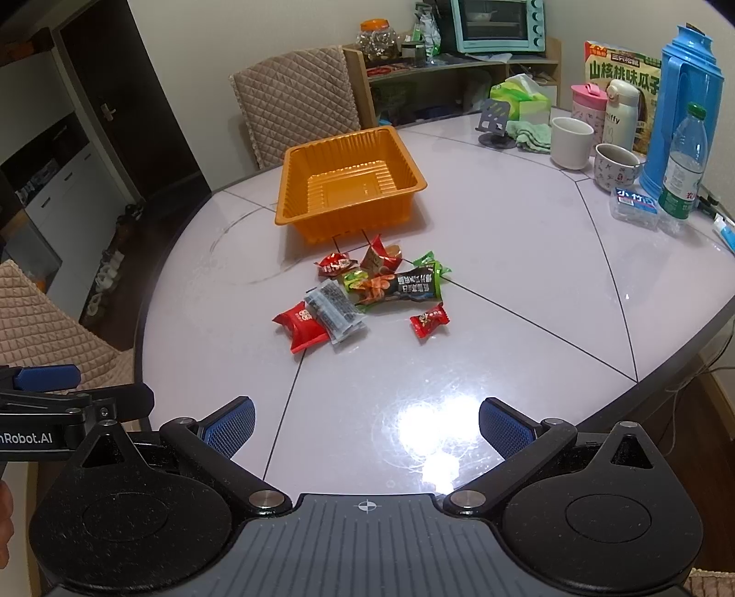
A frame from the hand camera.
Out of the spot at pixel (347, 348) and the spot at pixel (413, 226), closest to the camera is the spot at pixel (347, 348).
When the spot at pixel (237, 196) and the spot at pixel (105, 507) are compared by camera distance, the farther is the spot at pixel (237, 196).
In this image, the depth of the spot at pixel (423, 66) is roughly 98 cm.
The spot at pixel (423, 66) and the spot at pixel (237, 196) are 86 cm apart.
